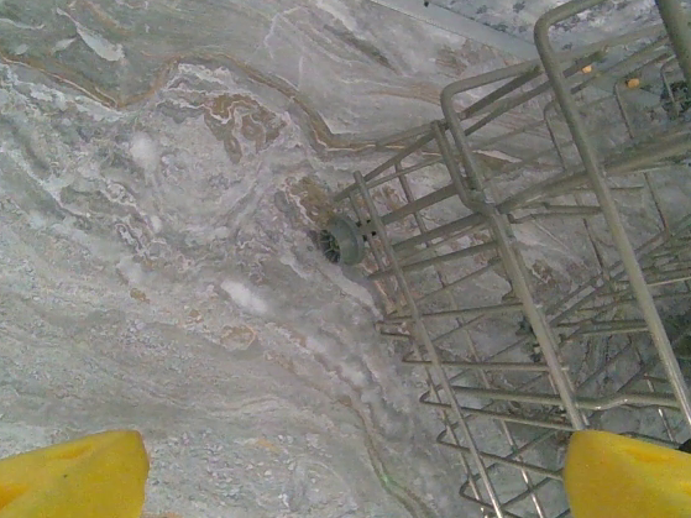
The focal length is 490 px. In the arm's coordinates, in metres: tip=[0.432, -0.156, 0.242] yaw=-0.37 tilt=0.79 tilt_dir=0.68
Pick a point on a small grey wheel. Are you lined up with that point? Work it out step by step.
Small grey wheel: pixel (340, 239)
Where the gripper would land if it went straight down: (187, 409)
Offset right in the picture ≈ 0.079 m
Offset up in the picture ≈ 0.105 m
Picture right, in the arm's axes = (cos(yaw), sin(yaw)) = (cos(-0.37), sin(-0.37)) = (0.932, -0.362)
Picture up, in the arm's axes = (-sin(yaw), cos(yaw)) = (0.362, 0.932)
Move = offset right × picture right + offset up × picture up = 0.079 × (0.932, -0.362) + 0.105 × (0.362, 0.932) = (0.112, 0.069) m
New position = tip + move = (0.432, -0.156) + (0.112, 0.069) = (0.544, -0.087) m
Length of the move = √(0.112² + 0.069²) = 0.132 m
Lined up (within 0.02 m)? 0.132 ≥ 0.02, so no
